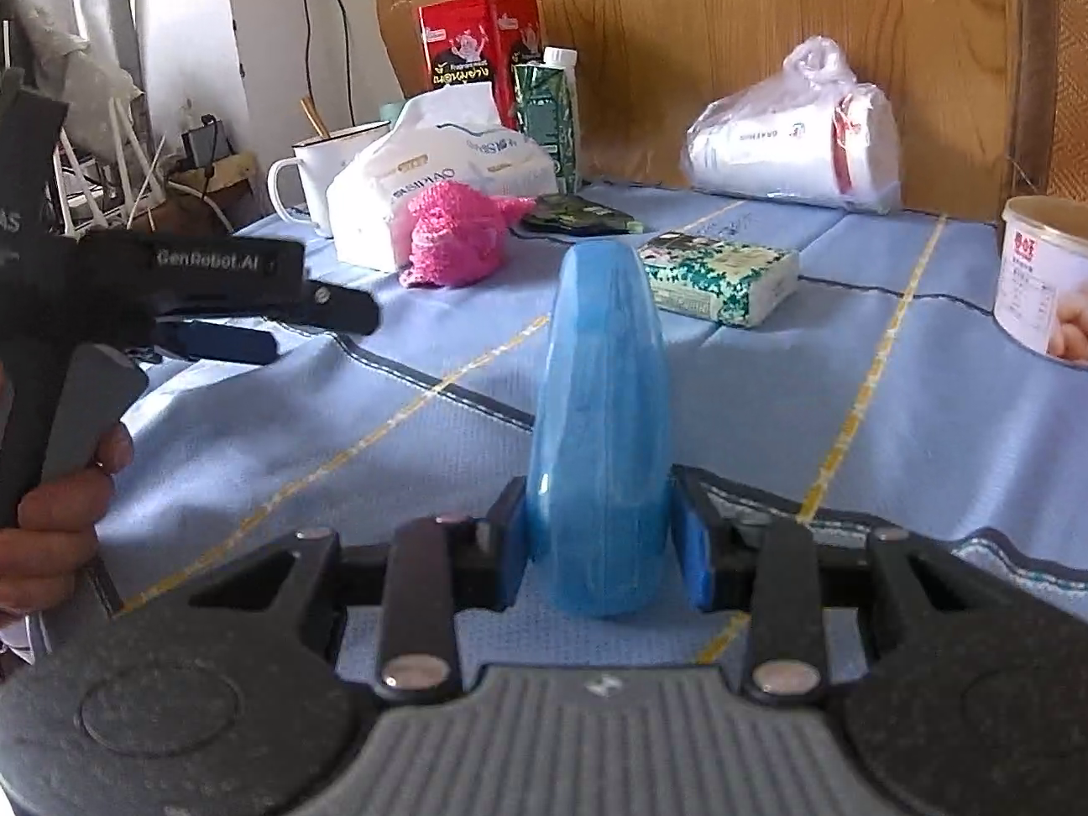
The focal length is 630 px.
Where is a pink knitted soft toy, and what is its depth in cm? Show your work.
Location: (459, 227)
Edge pixels: (463, 285), (471, 187)
Size in pixels = √((471 - 463)² + (285 - 187)²) = 98 px
True size ≈ 5.5 cm
Depth = focal length · true size / size in pixels = 630 · 5.5 / 98 = 35.4 cm
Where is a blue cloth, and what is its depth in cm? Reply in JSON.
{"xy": [353, 436], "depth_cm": 22.7}
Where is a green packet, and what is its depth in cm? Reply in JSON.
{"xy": [698, 276], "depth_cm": 27.0}
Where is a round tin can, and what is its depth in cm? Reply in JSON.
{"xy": [1080, 269], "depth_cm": 19.0}
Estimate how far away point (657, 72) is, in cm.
54.5
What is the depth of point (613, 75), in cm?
56.9
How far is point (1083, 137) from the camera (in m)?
0.33
